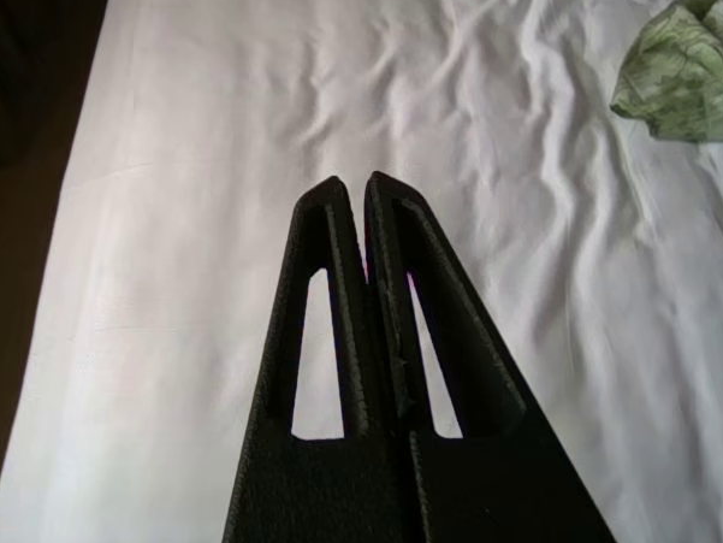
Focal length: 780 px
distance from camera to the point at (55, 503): 0.51m
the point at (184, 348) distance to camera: 0.56m
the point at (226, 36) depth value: 0.75m
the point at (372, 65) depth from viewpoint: 0.72m
